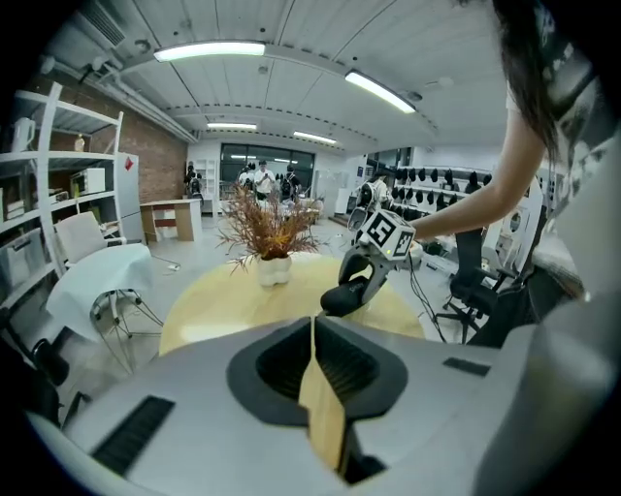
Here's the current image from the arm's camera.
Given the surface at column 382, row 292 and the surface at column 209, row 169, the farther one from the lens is the surface at column 209, row 169.
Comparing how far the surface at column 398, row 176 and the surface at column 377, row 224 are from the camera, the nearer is the surface at column 377, row 224.
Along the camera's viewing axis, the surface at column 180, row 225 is two hundred fifteen centimetres out.
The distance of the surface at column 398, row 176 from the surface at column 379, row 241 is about three hundred thirty-seven centimetres.
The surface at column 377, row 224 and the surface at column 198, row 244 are two hundred eighty-seven centimetres apart.
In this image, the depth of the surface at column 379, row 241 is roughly twenty-six centimetres.
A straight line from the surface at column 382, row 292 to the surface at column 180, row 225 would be three hundred nineteen centimetres long.
